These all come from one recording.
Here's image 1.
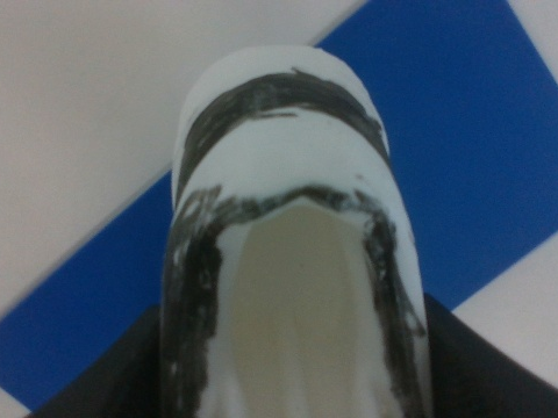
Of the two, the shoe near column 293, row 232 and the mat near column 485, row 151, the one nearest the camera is the shoe.
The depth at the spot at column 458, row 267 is 17 centimeters.
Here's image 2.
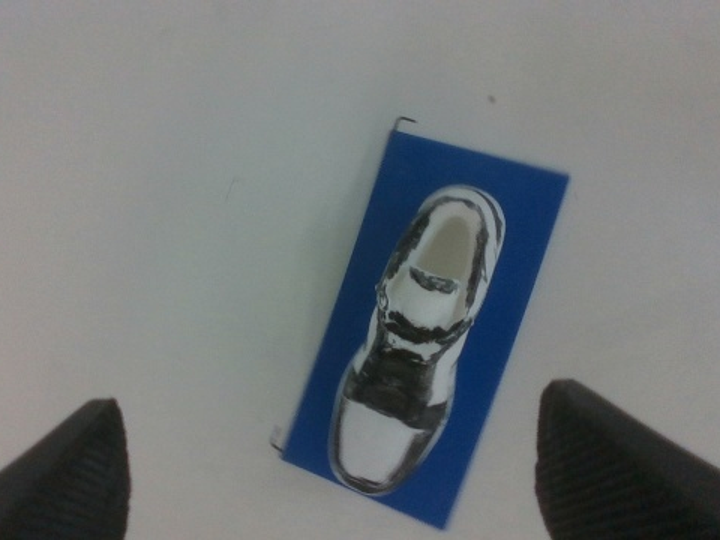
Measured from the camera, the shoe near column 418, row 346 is 32 centimeters away.
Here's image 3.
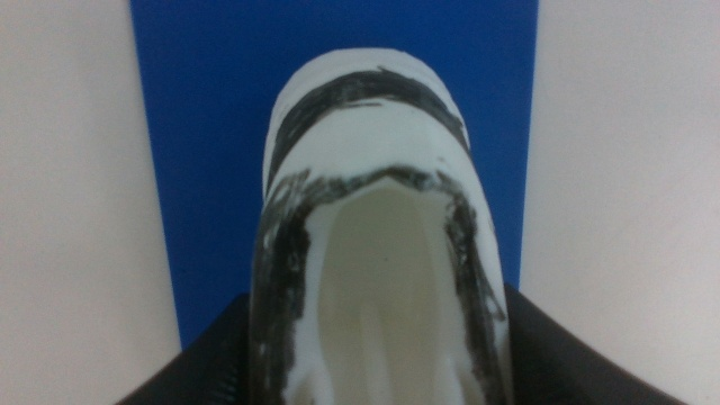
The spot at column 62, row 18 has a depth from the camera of 12 centimeters.
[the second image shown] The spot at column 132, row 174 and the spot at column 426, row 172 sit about 19 centimeters from each other.
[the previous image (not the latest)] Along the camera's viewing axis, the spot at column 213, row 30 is 42 centimeters out.
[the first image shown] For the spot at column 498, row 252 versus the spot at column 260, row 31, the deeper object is the spot at column 498, row 252.
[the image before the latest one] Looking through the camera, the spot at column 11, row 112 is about 45 centimeters away.
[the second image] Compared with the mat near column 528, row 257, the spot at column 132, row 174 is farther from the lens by 6 centimeters.
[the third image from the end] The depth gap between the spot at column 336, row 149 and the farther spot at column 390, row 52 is 6 centimeters.
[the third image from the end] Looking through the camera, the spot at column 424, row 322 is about 10 centimeters away.
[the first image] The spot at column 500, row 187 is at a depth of 16 centimeters.
